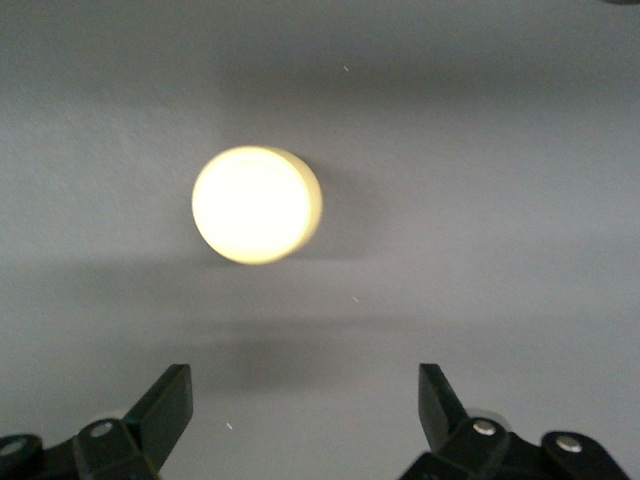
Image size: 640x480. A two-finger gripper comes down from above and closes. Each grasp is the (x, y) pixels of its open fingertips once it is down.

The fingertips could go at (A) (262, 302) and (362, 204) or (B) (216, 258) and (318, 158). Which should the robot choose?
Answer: B

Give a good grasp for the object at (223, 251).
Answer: [[237, 133], [276, 274]]

